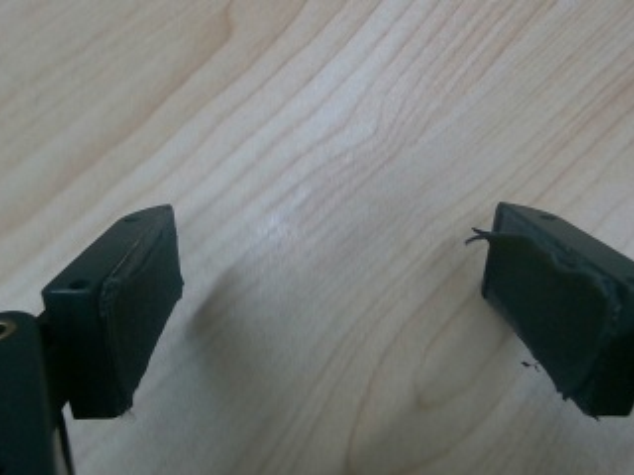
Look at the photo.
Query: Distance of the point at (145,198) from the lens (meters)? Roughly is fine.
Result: Estimated at 0.12 m.
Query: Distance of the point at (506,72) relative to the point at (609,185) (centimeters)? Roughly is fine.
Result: 4 cm
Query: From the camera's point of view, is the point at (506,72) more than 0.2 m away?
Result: no
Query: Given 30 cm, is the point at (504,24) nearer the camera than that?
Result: yes
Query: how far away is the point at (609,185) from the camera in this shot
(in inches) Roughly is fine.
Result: Depth: 4 in.
